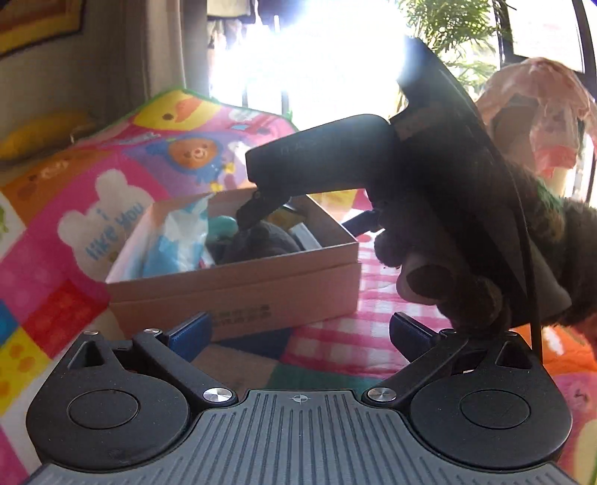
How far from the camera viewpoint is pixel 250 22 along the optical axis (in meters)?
1.428

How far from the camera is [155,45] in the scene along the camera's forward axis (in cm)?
49.4

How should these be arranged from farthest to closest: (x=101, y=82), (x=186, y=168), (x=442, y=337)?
(x=101, y=82)
(x=186, y=168)
(x=442, y=337)

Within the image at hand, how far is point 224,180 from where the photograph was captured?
0.438m

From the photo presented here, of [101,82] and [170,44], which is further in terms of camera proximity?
[101,82]

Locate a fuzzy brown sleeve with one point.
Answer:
(567,261)

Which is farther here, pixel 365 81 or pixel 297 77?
pixel 297 77

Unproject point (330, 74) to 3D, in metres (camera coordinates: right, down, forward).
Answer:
(0.264, -1.502, 2.087)

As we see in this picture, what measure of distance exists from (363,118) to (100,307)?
0.305m

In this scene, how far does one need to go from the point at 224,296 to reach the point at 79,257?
0.241 metres

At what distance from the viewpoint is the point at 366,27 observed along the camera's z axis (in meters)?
1.550

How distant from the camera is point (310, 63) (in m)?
2.134

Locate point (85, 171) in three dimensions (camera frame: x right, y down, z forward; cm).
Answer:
(-32.6, -11.6, 32.2)

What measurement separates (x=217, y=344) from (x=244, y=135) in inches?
16.54

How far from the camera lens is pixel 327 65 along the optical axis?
2059mm

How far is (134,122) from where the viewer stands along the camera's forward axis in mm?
561

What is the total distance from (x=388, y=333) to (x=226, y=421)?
0.617 ft

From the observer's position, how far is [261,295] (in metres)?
0.206

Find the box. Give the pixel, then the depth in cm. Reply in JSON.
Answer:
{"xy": [235, 295], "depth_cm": 20.0}
